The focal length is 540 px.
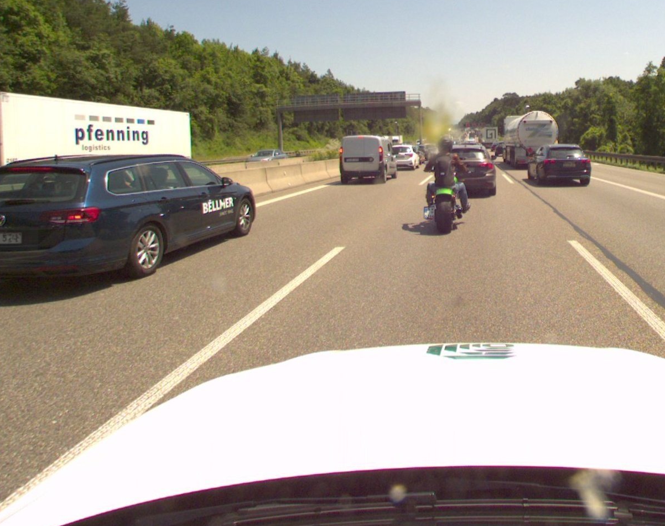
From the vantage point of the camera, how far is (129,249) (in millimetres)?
6924

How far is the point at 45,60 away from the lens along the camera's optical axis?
50.6 metres

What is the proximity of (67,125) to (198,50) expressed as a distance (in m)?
57.2

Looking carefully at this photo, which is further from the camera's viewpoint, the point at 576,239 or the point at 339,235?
the point at 339,235

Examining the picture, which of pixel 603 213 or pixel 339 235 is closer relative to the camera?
pixel 339 235

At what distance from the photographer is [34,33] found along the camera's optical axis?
1926 inches

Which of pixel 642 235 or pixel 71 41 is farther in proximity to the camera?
pixel 71 41

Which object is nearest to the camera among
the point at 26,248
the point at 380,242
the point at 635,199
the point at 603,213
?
the point at 26,248

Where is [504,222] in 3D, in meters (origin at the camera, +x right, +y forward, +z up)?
(3.21, 9.69, 0.66)

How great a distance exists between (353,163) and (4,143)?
13.1 meters

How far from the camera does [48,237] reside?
6105mm

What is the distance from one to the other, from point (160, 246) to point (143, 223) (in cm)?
50

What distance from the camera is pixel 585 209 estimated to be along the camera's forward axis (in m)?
11.2

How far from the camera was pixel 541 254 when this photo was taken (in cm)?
687

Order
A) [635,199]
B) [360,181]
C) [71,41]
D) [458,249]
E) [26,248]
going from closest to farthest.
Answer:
[26,248] → [458,249] → [635,199] → [360,181] → [71,41]

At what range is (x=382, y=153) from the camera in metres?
20.4

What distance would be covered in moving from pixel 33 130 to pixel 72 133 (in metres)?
2.13

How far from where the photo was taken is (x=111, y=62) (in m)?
55.6

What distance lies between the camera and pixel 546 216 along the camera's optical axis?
10370mm

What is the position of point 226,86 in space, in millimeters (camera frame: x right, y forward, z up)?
(-14734, 79139, 24957)

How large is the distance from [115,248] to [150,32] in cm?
7268

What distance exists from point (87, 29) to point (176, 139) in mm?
30268

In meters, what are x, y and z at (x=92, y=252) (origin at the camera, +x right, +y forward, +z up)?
(-2.38, 6.44, 0.18)
